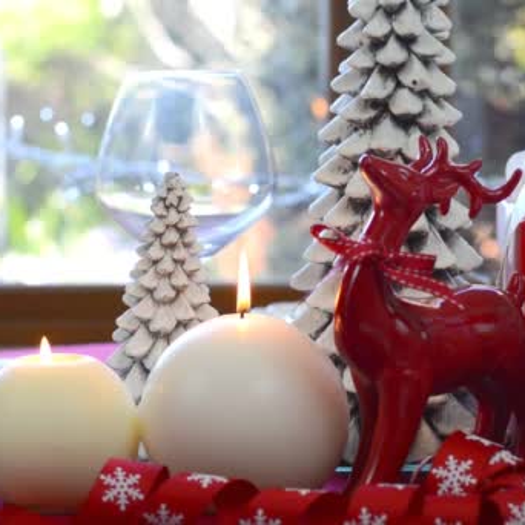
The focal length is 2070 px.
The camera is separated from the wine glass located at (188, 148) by 1352 mm.
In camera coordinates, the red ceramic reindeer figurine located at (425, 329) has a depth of 1009 mm.
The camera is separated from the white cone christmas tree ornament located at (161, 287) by 1155 mm.
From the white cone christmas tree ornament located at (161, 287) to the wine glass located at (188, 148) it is 216 mm.
